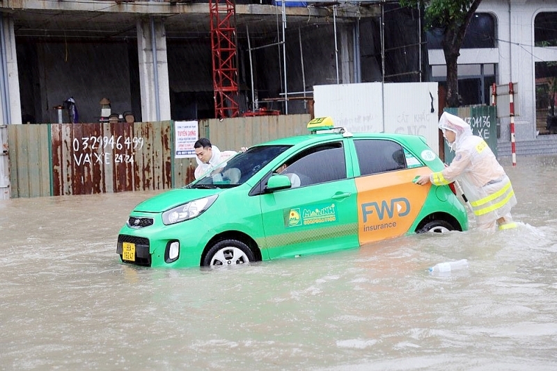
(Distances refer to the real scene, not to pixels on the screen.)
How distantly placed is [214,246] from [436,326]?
8.97 ft

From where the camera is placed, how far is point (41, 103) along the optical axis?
99.4ft

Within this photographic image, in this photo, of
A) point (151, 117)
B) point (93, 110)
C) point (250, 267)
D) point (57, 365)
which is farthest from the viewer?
point (93, 110)

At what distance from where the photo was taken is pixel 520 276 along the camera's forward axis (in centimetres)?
715

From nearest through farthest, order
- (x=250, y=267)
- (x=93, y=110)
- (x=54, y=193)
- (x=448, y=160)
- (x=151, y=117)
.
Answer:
(x=250, y=267), (x=54, y=193), (x=448, y=160), (x=151, y=117), (x=93, y=110)

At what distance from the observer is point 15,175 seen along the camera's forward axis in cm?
1719

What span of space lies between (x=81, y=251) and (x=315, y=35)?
20976 millimetres

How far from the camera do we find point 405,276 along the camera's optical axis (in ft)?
23.7

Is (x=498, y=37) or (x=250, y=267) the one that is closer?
(x=250, y=267)

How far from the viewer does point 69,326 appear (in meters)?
5.94

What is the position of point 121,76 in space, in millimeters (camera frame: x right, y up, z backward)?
(-6612, 4589, -32000)

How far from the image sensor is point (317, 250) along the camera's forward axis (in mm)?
8062

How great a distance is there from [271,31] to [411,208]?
2287 centimetres

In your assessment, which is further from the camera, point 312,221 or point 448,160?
point 448,160

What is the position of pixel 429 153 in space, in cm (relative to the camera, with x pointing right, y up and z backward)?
(179, 38, -900)

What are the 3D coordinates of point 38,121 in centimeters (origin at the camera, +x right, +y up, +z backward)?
(-953, 253, -3020)

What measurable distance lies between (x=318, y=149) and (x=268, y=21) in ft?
65.3

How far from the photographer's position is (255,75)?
33.8 m

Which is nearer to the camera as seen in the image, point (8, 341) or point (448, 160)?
point (8, 341)

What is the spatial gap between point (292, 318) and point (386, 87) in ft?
47.6

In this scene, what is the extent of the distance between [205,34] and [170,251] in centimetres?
2447

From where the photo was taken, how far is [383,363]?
4.78 m

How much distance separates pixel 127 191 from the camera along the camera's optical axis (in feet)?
58.7
